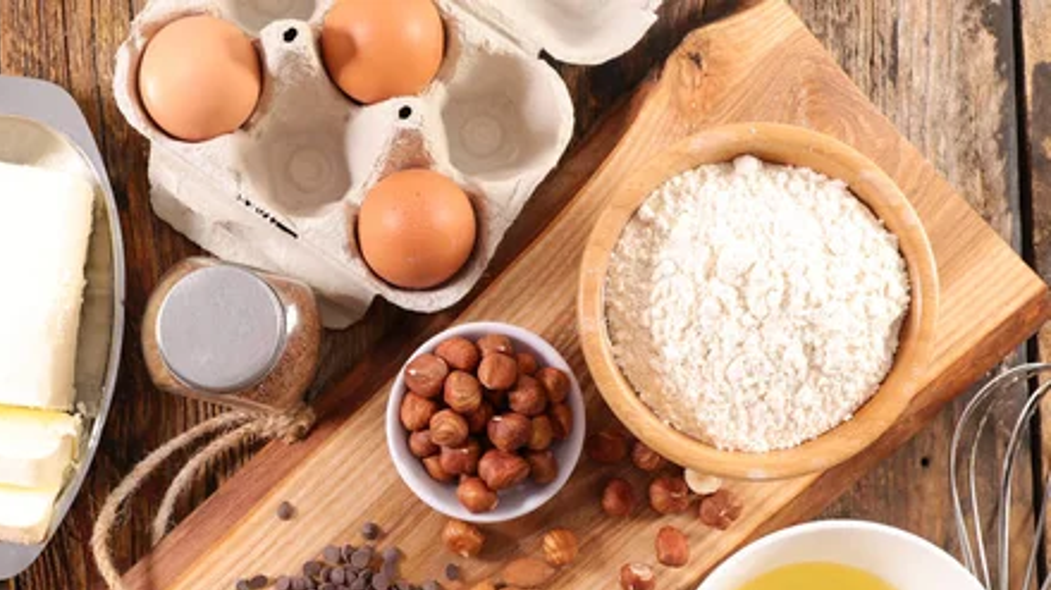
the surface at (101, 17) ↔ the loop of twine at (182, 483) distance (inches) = 7.7
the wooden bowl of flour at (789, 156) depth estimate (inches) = 29.1
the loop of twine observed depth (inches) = 32.4
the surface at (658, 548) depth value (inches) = 31.2
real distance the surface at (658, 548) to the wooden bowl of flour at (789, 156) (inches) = 6.2
